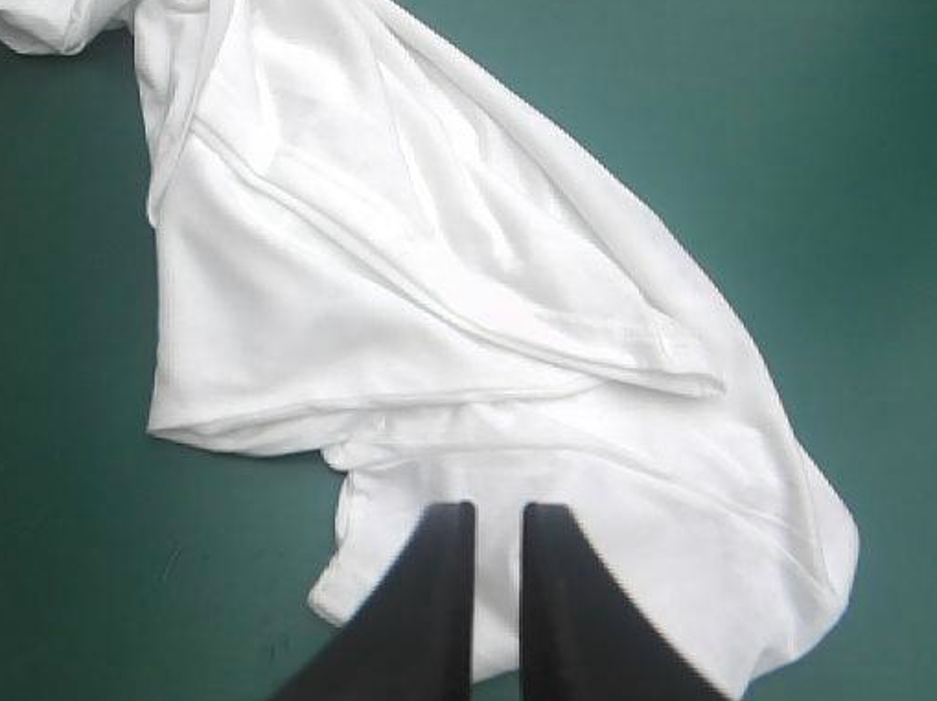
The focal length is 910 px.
[request] Compute the distance along the gripper's forward axis from the finger tips to the T-shirt located at column 416, row 262. Round it. Reply in plain English.
[reply] The axial distance from the jaws to the T-shirt located at column 416, row 262 is 29 cm.
[request] How far do I shift left or right to line up with the T-shirt located at column 416, row 262? Round it. Reply in plain English.
[reply] To line the gripper up with the T-shirt located at column 416, row 262, it needs to move 3 cm to the left.
